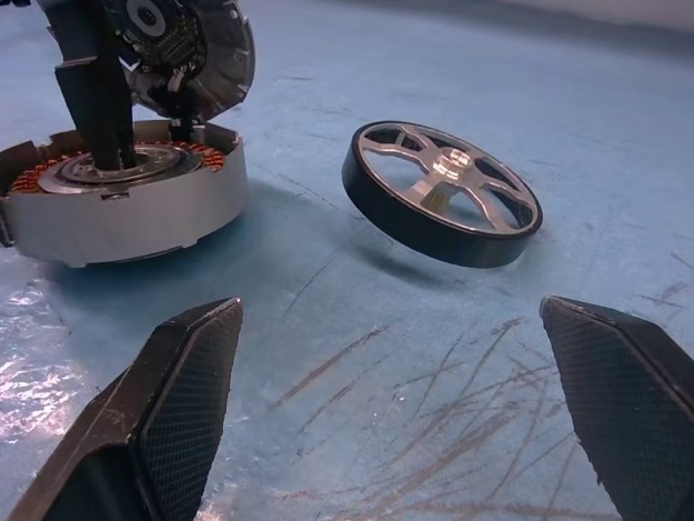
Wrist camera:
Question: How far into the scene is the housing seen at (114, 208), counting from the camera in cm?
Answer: 14.4 cm

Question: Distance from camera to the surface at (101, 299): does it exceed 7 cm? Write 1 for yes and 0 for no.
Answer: 1

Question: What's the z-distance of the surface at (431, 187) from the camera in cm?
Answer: 16.6 cm

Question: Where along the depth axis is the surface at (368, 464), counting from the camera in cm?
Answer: 12.1 cm

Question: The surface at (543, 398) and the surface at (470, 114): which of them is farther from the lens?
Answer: The surface at (470, 114)

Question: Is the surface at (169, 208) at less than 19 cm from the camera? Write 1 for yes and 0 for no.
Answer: 1

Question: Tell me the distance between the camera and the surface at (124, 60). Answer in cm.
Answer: 18.2 cm

